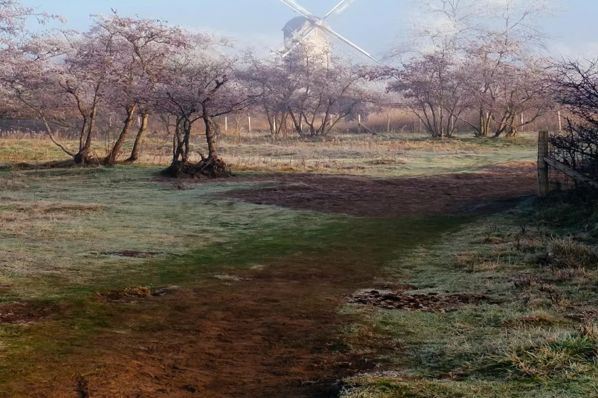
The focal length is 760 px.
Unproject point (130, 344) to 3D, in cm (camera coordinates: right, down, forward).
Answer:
(-118, 101, 541)

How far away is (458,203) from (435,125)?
32.1 m

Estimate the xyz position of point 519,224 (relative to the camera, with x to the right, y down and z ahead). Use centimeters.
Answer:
(345, 40, 1184)

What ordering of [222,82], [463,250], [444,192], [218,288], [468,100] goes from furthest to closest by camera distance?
[468,100] > [222,82] > [444,192] > [463,250] > [218,288]

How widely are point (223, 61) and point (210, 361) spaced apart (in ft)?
119

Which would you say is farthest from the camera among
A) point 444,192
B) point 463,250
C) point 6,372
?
point 444,192

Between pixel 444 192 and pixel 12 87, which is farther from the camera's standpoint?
pixel 12 87

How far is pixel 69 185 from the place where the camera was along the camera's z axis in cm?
1886

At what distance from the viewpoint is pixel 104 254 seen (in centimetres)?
922

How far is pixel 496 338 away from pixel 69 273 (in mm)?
4583

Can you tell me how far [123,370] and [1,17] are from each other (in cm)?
2566

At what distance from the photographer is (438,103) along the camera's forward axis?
4478cm

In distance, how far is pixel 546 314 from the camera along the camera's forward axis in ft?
19.9

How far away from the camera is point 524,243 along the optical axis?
9.73 metres

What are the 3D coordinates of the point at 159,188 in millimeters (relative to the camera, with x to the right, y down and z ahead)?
(-3328, -261, 18304)

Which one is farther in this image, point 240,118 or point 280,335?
point 240,118

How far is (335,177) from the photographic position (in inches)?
802

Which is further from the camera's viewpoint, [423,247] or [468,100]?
[468,100]

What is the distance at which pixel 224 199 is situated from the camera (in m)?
16.1

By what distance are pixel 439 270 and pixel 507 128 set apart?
3662 cm

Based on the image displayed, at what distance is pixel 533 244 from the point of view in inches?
378

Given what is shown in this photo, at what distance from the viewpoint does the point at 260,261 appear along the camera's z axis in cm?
928

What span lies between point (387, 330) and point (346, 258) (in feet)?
11.9
